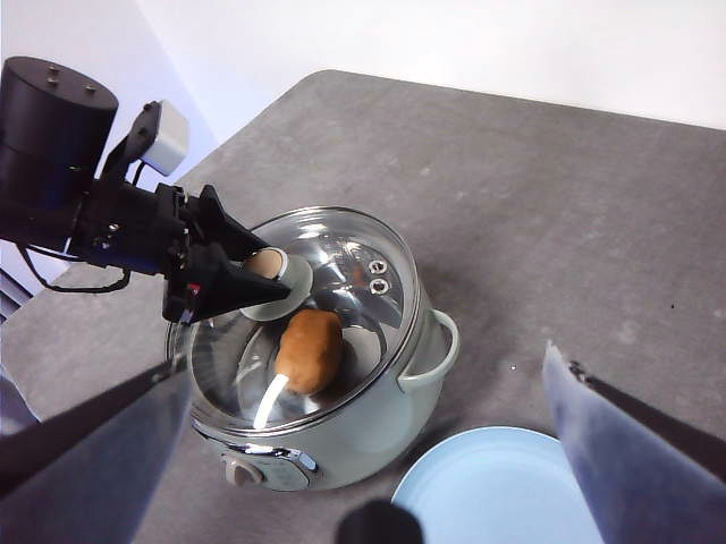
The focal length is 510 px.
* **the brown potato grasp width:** 58 millimetres
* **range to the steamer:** 415 millimetres
